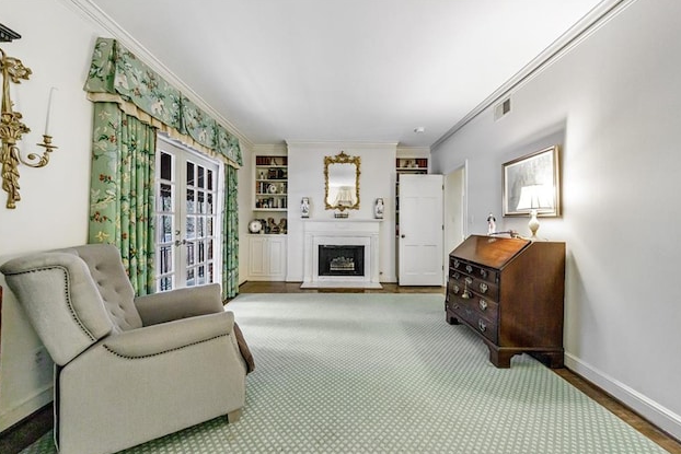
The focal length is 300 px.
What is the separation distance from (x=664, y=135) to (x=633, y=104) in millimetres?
293

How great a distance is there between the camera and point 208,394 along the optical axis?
5.00 ft

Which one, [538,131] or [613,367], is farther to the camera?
[538,131]

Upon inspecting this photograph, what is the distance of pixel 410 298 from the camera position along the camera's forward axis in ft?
14.5

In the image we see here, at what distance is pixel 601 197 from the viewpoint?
6.51 ft

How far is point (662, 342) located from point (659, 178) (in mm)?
891

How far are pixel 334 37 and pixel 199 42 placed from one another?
1.06 m

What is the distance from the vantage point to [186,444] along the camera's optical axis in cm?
149

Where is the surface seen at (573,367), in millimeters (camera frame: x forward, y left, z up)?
(2222, -1749, -1054)

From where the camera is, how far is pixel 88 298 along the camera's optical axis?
4.32 feet

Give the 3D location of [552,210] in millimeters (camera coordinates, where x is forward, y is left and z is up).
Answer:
(2403, -1717, 132)

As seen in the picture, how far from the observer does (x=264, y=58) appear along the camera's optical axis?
2592 millimetres

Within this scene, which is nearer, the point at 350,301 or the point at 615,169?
the point at 615,169

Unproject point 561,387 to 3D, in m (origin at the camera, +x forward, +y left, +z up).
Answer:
(2.00, -1.50, -1.09)

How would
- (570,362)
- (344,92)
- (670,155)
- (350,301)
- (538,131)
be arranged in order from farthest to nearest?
(350,301)
(344,92)
(538,131)
(570,362)
(670,155)

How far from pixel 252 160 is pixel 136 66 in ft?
11.5

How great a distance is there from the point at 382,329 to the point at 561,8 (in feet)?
9.69

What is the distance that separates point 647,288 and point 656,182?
0.60 metres

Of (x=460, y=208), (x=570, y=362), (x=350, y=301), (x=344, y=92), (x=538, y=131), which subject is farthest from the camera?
(x=460, y=208)

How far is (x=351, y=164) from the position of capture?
5511mm

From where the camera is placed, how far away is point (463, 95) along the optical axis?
3.36 m

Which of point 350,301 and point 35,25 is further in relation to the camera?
point 350,301

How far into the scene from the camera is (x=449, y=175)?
204 inches
